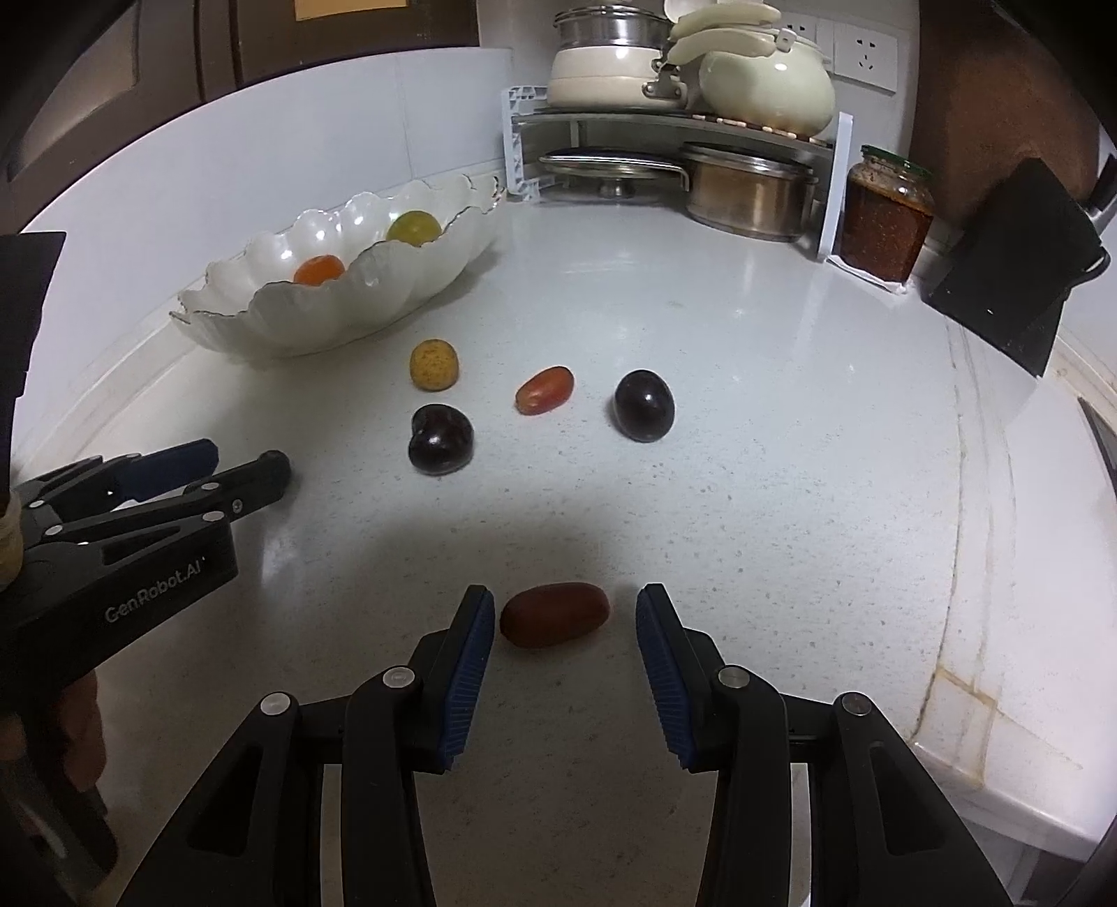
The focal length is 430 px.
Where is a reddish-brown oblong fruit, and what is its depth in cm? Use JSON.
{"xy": [560, 612], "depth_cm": 11.9}
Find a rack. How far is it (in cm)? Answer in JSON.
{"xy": [664, 133], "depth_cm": 49.9}
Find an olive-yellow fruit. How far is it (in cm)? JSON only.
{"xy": [432, 360], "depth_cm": 19.7}
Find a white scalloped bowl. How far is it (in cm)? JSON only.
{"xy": [246, 313], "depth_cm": 17.7}
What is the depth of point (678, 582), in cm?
13.8
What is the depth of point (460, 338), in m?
0.25
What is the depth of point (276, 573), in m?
0.14
